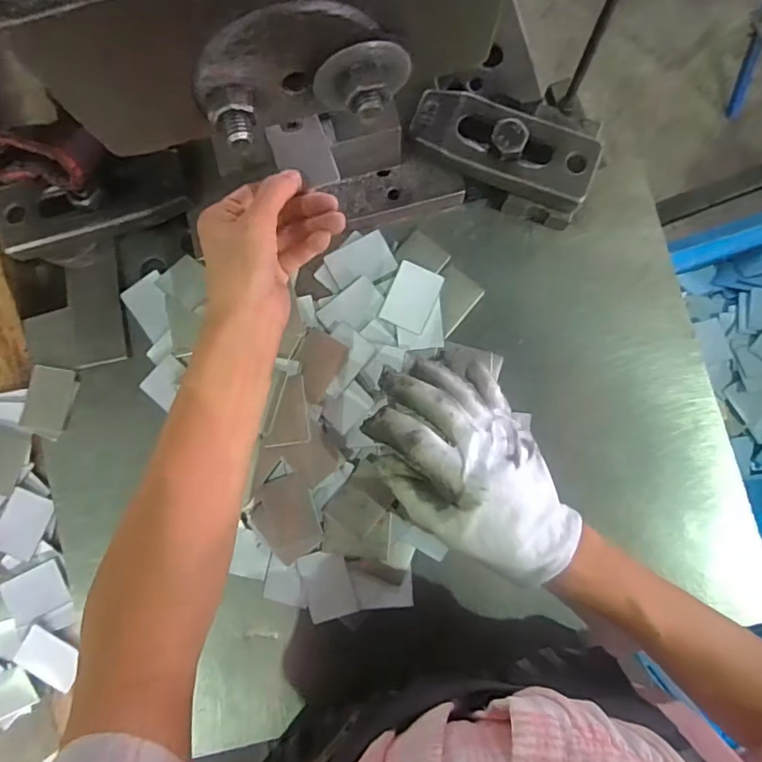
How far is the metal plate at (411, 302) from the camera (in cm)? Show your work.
Opposite edges: (424, 269), (398, 327)
Physical span ~ 4.9 cm
Span in the image = sqrt((424 - 398)**2 + (327 - 269)**2) = 64 px
Focal length ~ 550 px
Distance = focal length * physical span / span in the image = 550 * 4.9 / 64 = 42.1 cm
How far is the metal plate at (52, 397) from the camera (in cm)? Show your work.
Opposite edges: (58, 368), (41, 436)
Physical span ~ 5.4 cm
Span in the image = sqrt((58 - 41)**2 + (436 - 368)**2) = 70 px
Distance = focal length * physical span / span in the image = 550 * 5.4 / 70 = 42.4 cm
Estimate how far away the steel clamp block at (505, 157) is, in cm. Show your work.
Opposite edges: (411, 119), (588, 189)
Physical span ~ 13.5 cm
Span in the image = sqrt((588 - 411)**2 + (189 - 119)**2) = 190 px
Distance = focal length * physical span / span in the image = 550 * 13.5 / 190 = 39.1 cm
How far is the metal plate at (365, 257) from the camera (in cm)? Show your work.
Opposite edges: (331, 277), (389, 248)
Physical span ~ 4.9 cm
Span in the image = sqrt((389 - 331)**2 + (277 - 248)**2) = 65 px
Distance = focal length * physical span / span in the image = 550 * 4.9 / 65 = 41.5 cm
